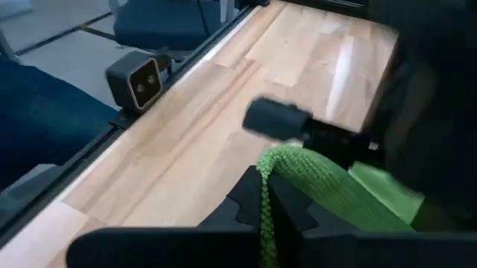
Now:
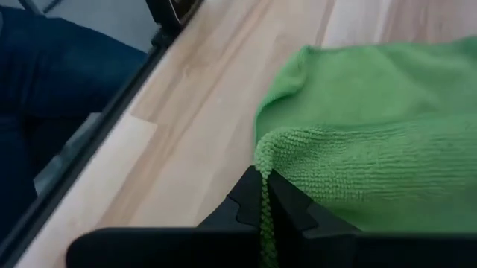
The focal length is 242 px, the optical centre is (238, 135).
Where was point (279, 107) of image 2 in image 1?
hidden
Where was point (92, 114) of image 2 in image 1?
[41, 165]
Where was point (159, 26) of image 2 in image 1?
[120, 108]
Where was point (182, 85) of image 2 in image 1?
[128, 174]
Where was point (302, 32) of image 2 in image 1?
[254, 133]
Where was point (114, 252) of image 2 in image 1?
on the gripper
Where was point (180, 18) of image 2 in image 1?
[141, 104]
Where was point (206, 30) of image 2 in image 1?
[165, 118]
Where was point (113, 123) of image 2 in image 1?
[41, 208]
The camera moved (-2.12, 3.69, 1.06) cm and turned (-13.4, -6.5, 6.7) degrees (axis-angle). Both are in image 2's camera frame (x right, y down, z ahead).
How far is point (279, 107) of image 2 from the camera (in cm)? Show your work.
Match in image 1: hidden, so can't triangulate
Depth ≈ 18.4 cm
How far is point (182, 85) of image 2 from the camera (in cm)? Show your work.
Match in image 1: (128, 174)
Lens distortion: small
Without the rotation = (128, 174) rotated by (13.4, 6.5, -6.7) degrees = (163, 127)
Shift in y = 127 - 85 = 42 px
Pixels from centre = 127 - 135 = -8 px
Depth = (focal length × move down - pixels from centre × move ahead) / shift = (242 × 3.69 - (-8) × 1.06) / 42 = (892.98 - (-8.48)) / 42 = 901.46 / 42 = 21.5 cm
